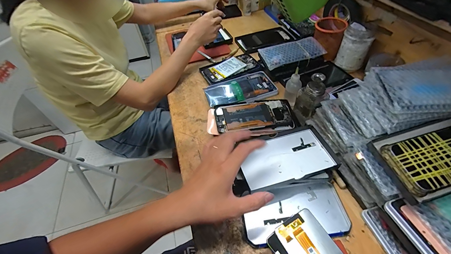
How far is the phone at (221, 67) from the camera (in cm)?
65.3
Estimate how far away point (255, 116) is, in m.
0.472
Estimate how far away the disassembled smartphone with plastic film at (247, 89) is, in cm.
58.3
